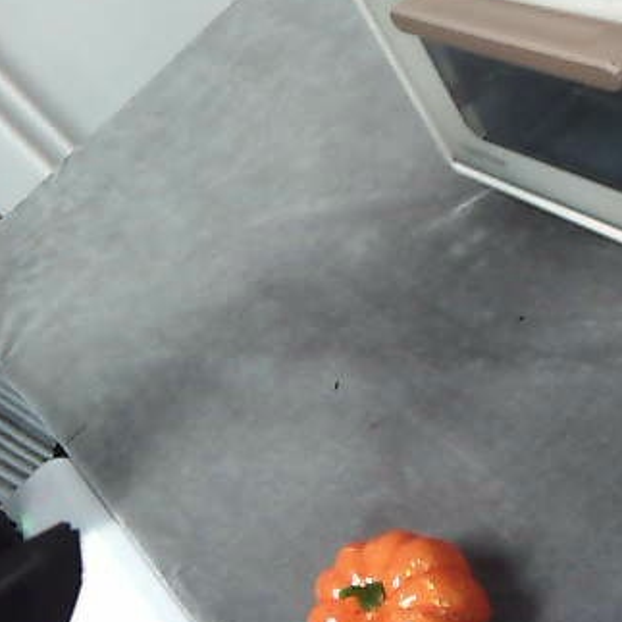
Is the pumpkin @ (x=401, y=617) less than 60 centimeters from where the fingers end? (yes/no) Yes
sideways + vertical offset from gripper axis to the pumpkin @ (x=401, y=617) 0.2 centimeters to the right, 17.7 centimeters down
